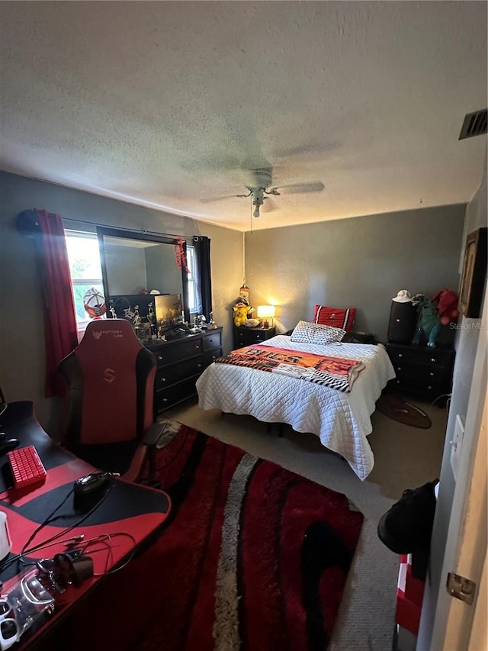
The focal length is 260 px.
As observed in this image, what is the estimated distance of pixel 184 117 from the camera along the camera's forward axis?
4.37 feet

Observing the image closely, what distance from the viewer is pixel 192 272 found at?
3.67 m

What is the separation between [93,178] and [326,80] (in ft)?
6.38

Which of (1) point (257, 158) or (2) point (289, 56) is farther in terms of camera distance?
(1) point (257, 158)

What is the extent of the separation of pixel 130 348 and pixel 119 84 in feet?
4.42

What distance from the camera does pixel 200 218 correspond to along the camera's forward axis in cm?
362

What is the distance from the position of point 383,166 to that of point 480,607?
2.34 meters

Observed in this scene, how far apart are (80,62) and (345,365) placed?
8.57ft

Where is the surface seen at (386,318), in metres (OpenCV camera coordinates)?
(1.96, -0.09, 3.58)

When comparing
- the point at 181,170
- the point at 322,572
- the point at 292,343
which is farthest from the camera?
the point at 292,343

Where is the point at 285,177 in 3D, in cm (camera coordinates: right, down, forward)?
(34, -121, 213)

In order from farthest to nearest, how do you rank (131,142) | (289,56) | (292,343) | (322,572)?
(292,343) → (131,142) → (322,572) → (289,56)

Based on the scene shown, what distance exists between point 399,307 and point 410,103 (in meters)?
2.42

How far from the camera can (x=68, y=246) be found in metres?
2.42

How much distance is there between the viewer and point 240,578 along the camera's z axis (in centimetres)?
130

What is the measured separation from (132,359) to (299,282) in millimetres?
3096

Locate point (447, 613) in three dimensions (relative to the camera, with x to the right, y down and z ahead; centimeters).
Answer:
(41, 58, 52)

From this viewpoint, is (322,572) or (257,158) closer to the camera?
(322,572)

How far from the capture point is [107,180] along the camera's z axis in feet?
7.25

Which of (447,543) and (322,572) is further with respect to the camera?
(322,572)

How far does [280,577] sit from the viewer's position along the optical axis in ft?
4.27

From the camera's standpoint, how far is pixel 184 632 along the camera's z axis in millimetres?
1103

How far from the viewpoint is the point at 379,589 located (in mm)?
1268
